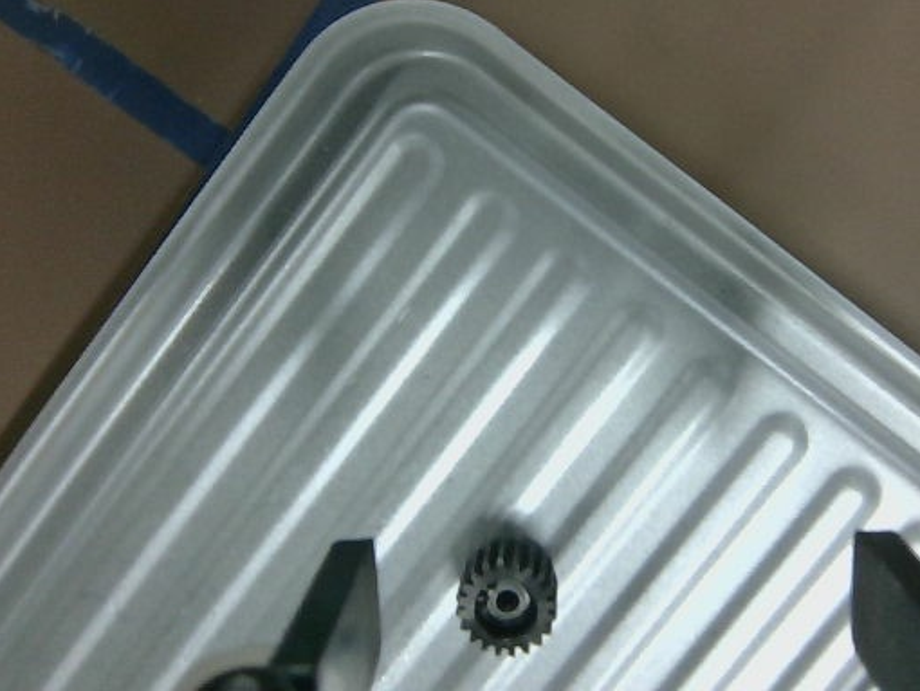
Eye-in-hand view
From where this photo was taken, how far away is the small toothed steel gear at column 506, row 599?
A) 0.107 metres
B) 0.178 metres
B)
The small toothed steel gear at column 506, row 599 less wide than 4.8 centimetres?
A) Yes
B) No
A)
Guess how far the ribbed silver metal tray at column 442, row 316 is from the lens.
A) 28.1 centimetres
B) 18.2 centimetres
B)
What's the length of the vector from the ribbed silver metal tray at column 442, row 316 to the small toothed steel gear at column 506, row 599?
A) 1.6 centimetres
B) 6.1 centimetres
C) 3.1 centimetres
B)
